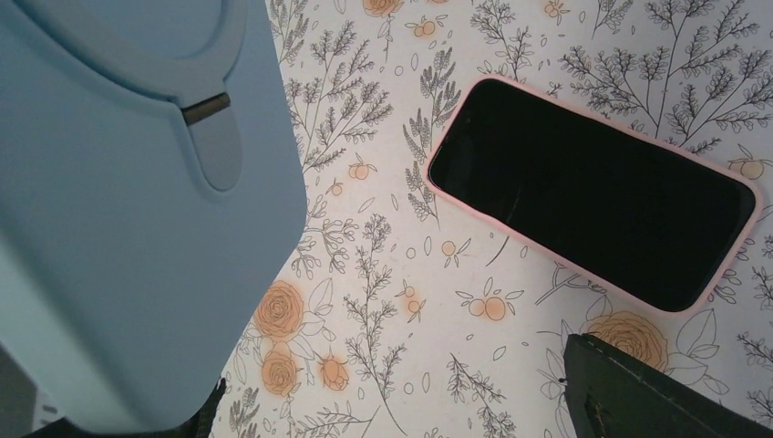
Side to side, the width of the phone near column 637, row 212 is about 7.5 cm.
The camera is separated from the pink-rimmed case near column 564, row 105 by 21.5 cm.
